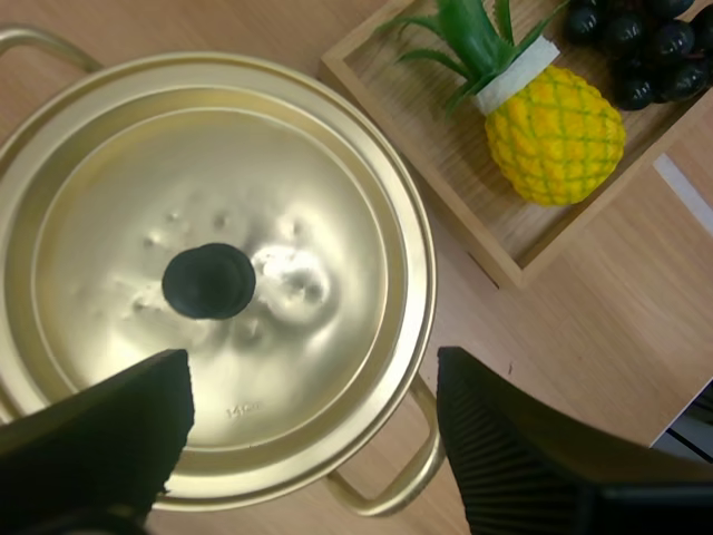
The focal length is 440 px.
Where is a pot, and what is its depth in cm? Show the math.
Pixel: (413, 256)
Opposite edges: (218, 54), (218, 509)
Size in pixels = 509 - 54 = 455 px
True size ≈ 17.1 cm
Distance from the camera = focal length * true size / size in pixels = 440 * 17.1 / 455 = 16.5 cm
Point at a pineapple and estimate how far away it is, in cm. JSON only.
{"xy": [554, 139], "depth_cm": 19.5}
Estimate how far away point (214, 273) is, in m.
0.134
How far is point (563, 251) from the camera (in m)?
0.263
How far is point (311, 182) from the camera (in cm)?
17.0
